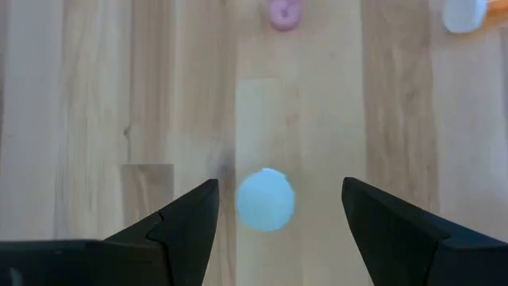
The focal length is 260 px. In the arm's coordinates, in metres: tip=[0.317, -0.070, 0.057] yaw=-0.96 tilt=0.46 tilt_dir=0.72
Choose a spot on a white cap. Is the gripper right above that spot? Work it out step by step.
White cap: pixel (464, 12)
Going straight down, the gripper lands at: (280, 189)
Offset right in the picture ≈ 0.119 m
Offset up in the picture ≈ 0.109 m
Picture right, in the arm's axes = (cos(yaw), sin(yaw)) = (cos(-0.96), sin(-0.96)) = (0.574, -0.819)
Picture up, in the arm's axes = (-sin(yaw), cos(yaw)) = (0.819, 0.574)
Move = offset right × picture right + offset up × picture up = 0.119 × (0.574, -0.819) + 0.109 × (0.819, 0.574) = (0.158, -0.035) m
Target = tip + move = (0.317, -0.070) + (0.158, -0.035) = (0.475, -0.105) m
Distance to move = √(0.158² + (-0.035)²) = 0.162 m
Lined up (within 0.02 m)? 0.162 ≥ 0.02, so no
